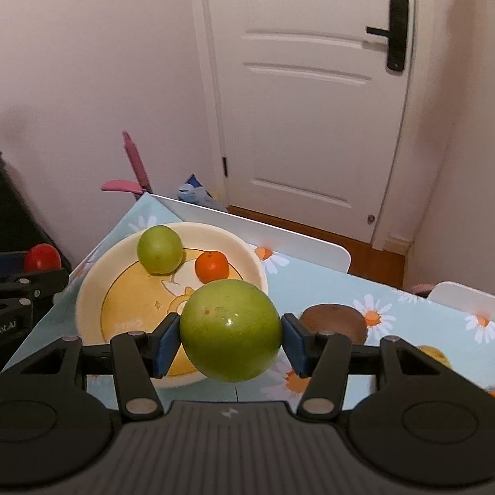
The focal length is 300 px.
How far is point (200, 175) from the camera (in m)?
1.39
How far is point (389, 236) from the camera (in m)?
1.26
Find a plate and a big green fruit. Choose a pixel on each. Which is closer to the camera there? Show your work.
Plate: at (120, 299), depth ≈ 32.5 cm
Big green fruit: at (229, 324), depth ≈ 11.3 cm
Comparison: 11.3 < 32.5
Answer: big green fruit
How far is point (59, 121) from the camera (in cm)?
66.2
